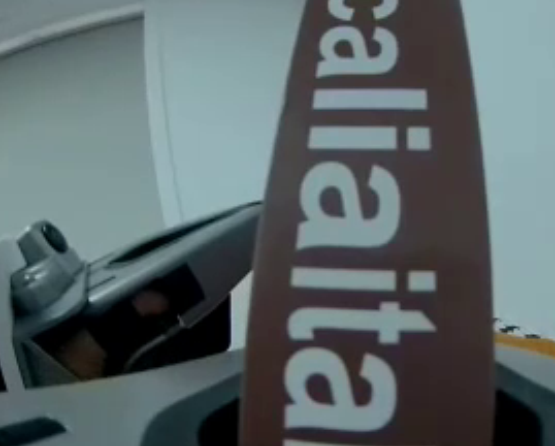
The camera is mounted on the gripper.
point (483, 48) depth: 20.2 inches.
point (382, 131) camera range: 2.6 inches.
point (287, 23) camera distance: 69.6 inches.
point (549, 246) vs point (318, 203) closest: Point (318, 203).
farther from camera (point (118, 79) vs point (428, 174)): Point (118, 79).
dist point (428, 174) to point (483, 48): 28.2 inches.
3D distance between point (118, 79) and point (382, 131): 89.8 inches.
